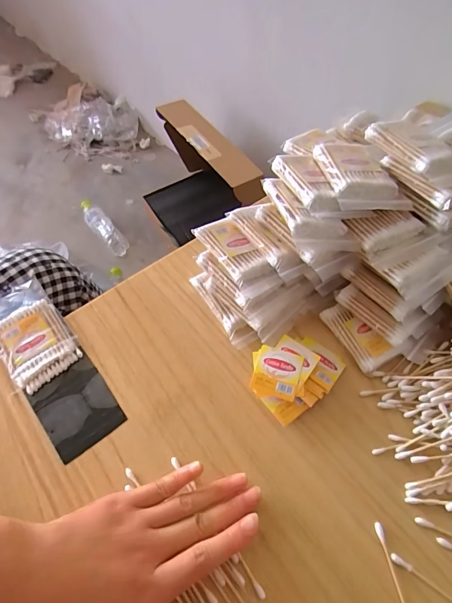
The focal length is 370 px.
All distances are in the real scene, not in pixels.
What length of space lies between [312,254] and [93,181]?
1157mm

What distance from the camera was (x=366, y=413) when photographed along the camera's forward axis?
326 millimetres

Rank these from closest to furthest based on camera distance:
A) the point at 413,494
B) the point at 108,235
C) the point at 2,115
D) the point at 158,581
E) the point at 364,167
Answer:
the point at 158,581 → the point at 413,494 → the point at 364,167 → the point at 108,235 → the point at 2,115

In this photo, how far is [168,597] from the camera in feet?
0.76

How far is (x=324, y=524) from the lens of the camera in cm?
28.2

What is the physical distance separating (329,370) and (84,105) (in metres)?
1.39

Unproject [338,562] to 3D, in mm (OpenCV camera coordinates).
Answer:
(82, 191, 268)

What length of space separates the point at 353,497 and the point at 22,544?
23.5 cm

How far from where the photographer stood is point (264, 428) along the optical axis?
12.58 inches

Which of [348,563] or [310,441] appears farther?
[310,441]

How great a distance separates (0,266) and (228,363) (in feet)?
0.93

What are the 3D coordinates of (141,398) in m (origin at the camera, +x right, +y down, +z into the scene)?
(-0.076, 0.088, 0.333)

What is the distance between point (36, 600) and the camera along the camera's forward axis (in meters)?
0.21

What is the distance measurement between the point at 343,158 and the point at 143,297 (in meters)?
0.24

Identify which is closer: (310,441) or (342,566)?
(342,566)

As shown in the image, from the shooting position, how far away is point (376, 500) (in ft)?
0.95

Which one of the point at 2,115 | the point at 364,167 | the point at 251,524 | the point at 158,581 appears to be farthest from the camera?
the point at 2,115

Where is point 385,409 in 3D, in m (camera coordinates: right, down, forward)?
(0.142, 0.096, 0.326)

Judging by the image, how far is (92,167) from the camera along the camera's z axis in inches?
51.26

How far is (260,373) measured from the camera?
1.060 feet

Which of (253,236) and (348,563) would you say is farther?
(253,236)

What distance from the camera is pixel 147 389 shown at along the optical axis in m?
0.34

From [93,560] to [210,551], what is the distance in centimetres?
7.5
